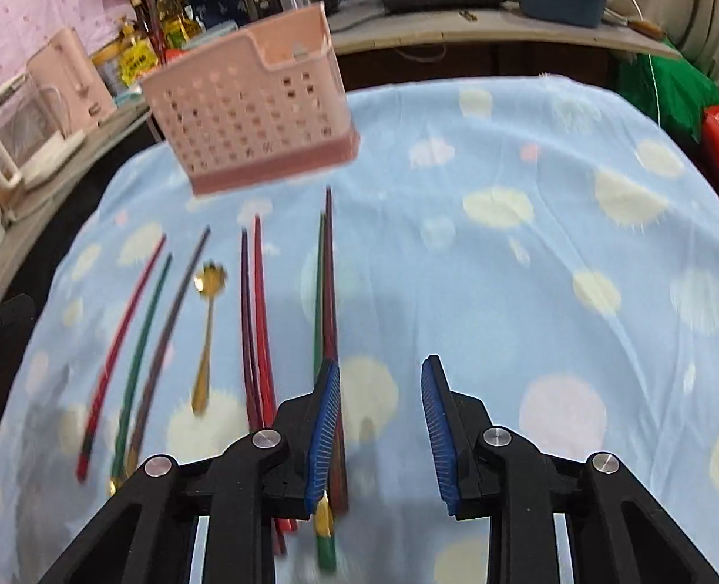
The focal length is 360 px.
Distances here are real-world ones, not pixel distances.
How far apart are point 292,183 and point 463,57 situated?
0.524m

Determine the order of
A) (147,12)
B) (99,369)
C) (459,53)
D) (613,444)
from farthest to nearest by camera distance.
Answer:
(147,12)
(459,53)
(99,369)
(613,444)

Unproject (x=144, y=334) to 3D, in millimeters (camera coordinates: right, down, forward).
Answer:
(-170, 34, 251)

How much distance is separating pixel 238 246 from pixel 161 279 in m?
0.079

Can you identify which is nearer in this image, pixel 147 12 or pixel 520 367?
pixel 520 367

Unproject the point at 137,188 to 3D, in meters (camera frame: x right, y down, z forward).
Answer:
(-0.292, -0.132, 0.399)

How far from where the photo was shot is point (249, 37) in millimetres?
224

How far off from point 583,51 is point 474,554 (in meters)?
0.831

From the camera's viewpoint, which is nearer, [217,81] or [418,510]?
[418,510]

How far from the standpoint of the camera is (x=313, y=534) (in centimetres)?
14.6

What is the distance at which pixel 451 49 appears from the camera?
575 millimetres

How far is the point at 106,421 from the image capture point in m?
0.210

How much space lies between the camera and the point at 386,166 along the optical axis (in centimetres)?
30.1

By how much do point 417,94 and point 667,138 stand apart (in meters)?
0.260

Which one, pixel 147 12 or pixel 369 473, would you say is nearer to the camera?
pixel 369 473

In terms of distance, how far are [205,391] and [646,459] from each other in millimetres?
249

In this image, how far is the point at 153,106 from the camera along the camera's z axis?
27.8cm

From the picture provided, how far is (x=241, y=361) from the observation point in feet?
0.709

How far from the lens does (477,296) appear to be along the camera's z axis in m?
0.202

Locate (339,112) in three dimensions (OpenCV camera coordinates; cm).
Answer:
(-1.9, -15.6, 29.1)

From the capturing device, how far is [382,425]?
172mm

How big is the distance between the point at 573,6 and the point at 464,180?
0.558 meters

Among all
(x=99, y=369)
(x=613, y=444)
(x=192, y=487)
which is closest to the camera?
(x=192, y=487)
